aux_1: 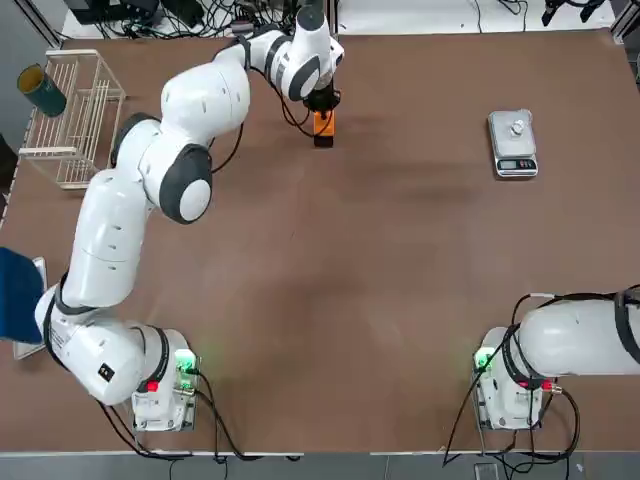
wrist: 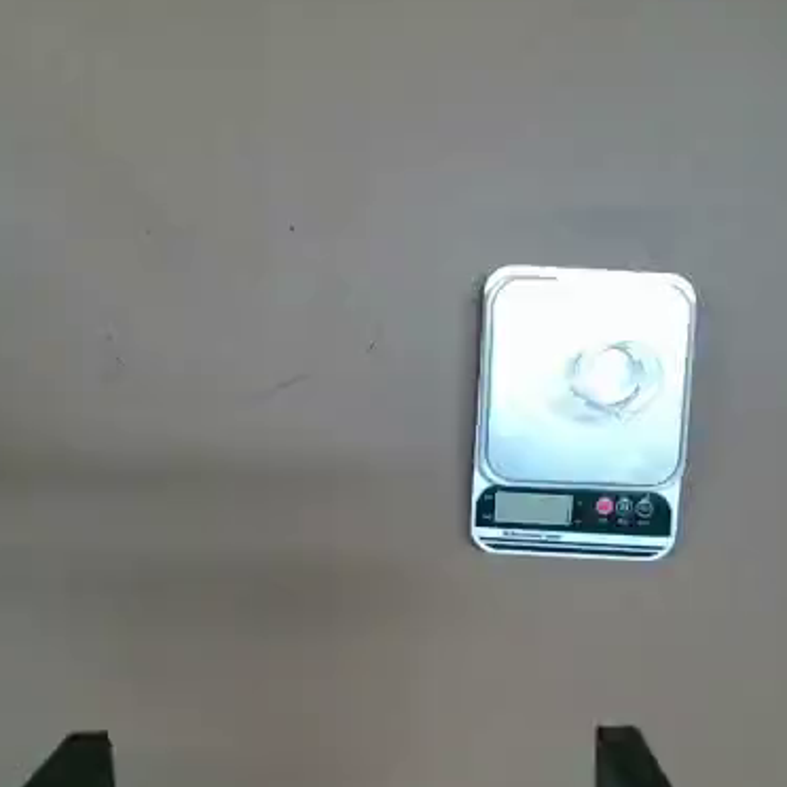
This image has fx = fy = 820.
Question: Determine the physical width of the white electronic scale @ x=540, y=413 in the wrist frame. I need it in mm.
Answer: 146 mm

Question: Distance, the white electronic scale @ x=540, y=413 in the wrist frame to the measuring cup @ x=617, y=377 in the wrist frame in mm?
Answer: 58 mm

